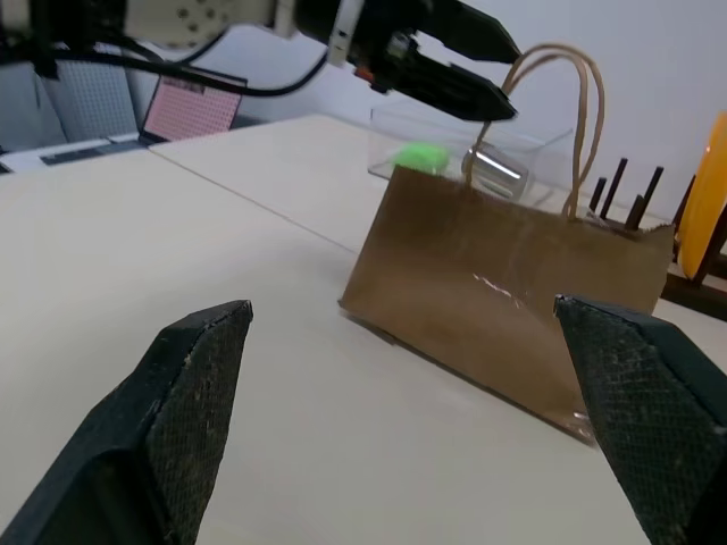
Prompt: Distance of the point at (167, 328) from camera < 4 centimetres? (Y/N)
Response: N

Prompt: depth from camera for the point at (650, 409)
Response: Approx. 7.0 centimetres

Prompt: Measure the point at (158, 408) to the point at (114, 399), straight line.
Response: Approx. 0.8 centimetres

